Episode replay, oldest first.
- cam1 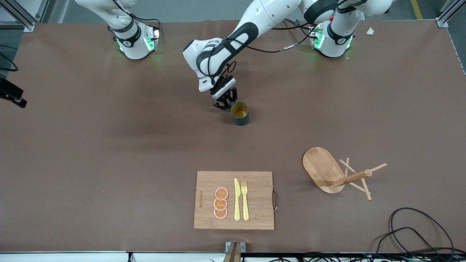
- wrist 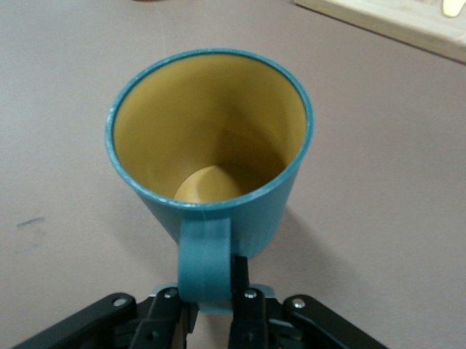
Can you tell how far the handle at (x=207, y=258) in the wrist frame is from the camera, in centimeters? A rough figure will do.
10 centimetres or so.

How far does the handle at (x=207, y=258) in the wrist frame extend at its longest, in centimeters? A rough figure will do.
Somewhere around 3 centimetres.

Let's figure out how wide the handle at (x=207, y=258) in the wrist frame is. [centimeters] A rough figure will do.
2 centimetres

